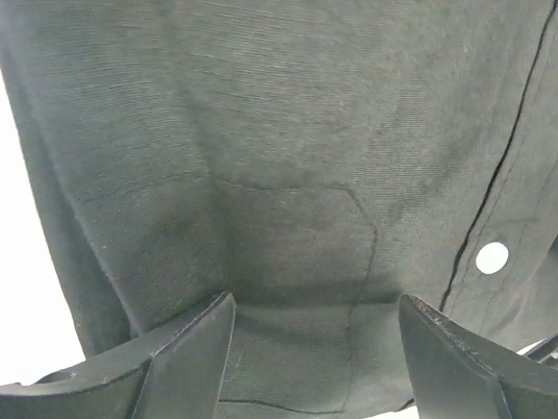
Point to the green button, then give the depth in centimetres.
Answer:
green button not visible
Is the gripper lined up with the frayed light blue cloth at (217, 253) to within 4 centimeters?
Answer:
no frayed light blue cloth in view
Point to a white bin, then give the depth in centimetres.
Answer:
not found
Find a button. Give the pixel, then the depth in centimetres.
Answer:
(491, 257), 17.4 centimeters
